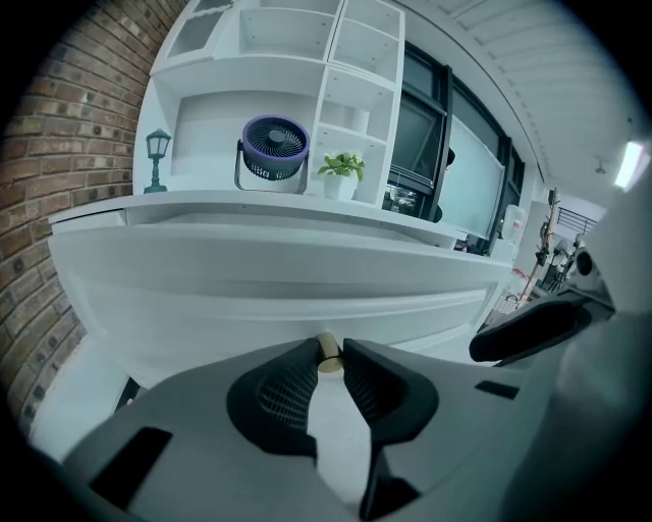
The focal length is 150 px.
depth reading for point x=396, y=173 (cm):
110.0
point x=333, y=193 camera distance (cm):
39.0
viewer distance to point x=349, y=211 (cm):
19.0
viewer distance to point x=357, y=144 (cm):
51.5
